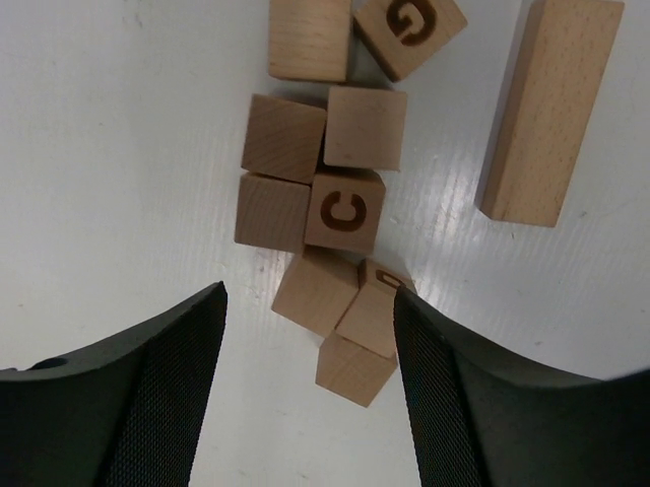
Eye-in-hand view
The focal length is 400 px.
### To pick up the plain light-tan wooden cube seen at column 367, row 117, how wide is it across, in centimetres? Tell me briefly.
Roughly 2.9cm.

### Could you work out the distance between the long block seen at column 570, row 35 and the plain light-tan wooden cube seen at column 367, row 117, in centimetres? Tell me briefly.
Close to 8.5cm.

